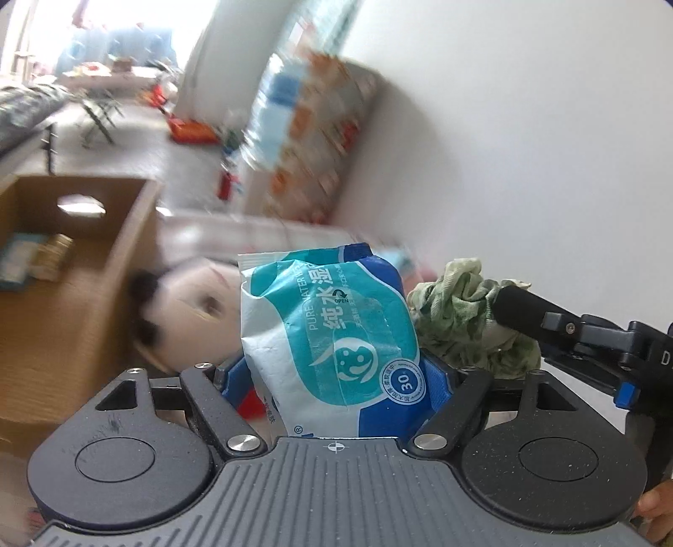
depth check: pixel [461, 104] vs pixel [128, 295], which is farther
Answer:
pixel [461, 104]
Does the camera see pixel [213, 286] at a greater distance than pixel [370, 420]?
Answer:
yes
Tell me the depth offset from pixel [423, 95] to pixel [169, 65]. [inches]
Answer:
approximately 73.8 inches
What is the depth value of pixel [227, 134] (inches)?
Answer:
approximately 79.9 inches
